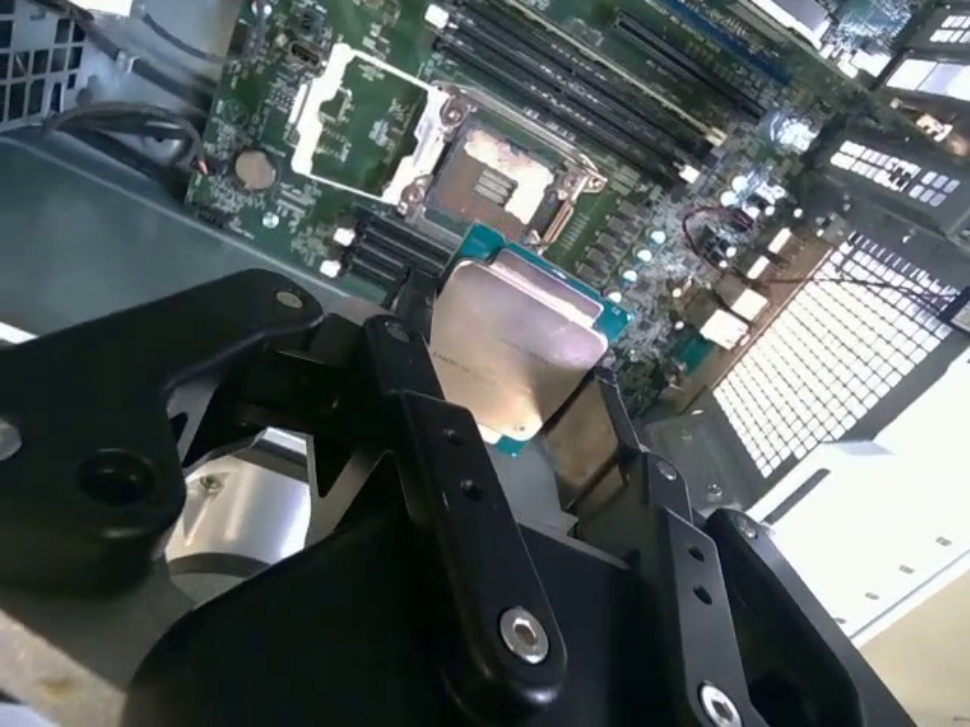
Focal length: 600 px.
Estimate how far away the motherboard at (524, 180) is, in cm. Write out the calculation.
True size ≈ 32.3 cm
Edges: (193, 180), (793, 180)
Apparent size = 793 - 193 = 600 px
Distance = focal length × true size / apparent size = 600 × 32.3 / 600 = 32.3 cm
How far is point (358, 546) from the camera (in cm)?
7.3
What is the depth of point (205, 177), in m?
0.319
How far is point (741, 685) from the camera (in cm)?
7.0
